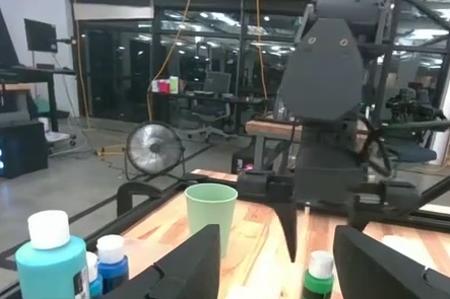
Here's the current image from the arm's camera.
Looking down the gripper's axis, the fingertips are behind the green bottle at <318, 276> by 8.5 in.
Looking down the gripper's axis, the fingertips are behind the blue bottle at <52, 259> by 4.7 in.
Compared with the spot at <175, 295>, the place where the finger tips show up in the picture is higher.
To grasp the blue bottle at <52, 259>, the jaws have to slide left.
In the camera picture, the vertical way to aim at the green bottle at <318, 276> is down.
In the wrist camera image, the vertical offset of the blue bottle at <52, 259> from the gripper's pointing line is 3.4 in down.
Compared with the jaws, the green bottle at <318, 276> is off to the right.
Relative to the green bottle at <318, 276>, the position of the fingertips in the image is higher.
